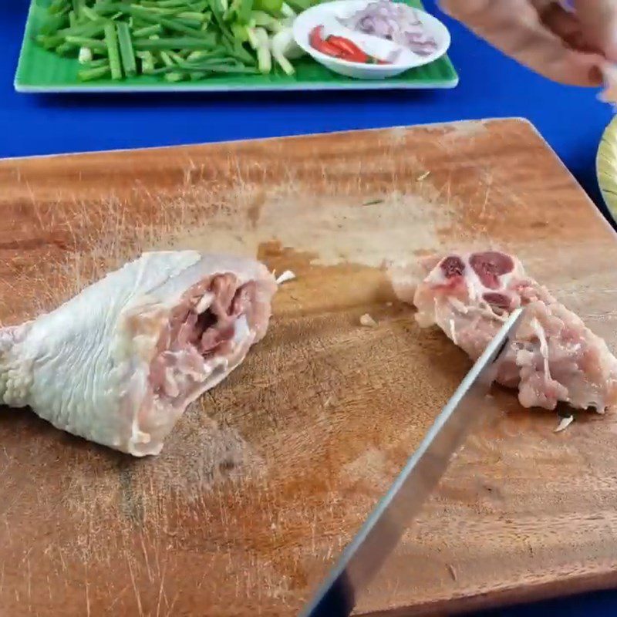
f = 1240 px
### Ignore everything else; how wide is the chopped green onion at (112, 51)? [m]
0.007

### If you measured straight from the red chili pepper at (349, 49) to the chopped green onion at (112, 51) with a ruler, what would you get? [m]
0.153

